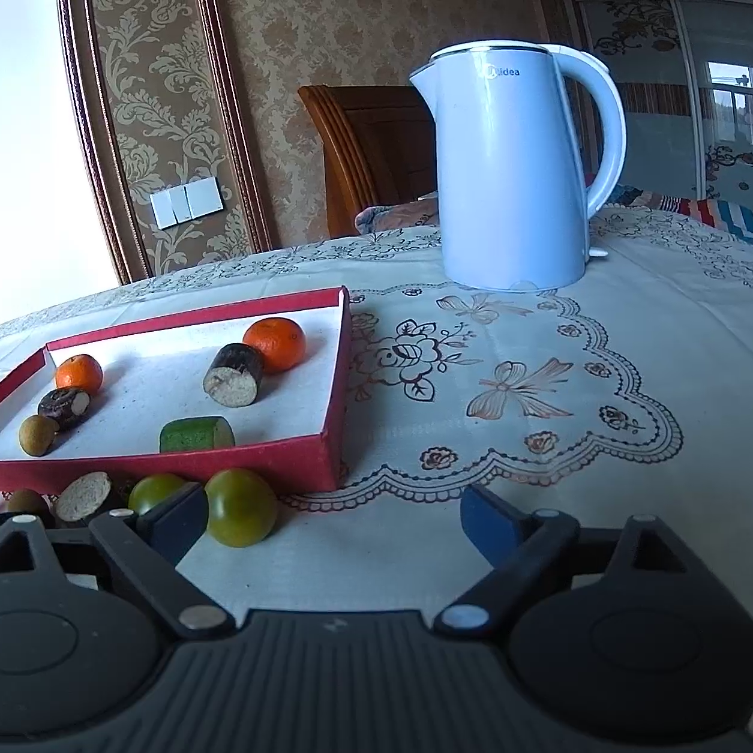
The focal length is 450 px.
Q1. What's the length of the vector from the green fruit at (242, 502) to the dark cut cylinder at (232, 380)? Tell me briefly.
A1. Close to 11.0cm.

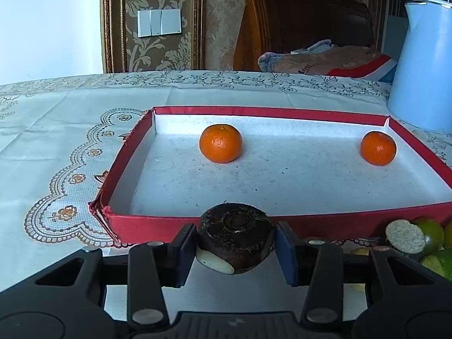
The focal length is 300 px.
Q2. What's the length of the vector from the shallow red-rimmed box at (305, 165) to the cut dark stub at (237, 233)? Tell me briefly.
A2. Close to 19.3cm.

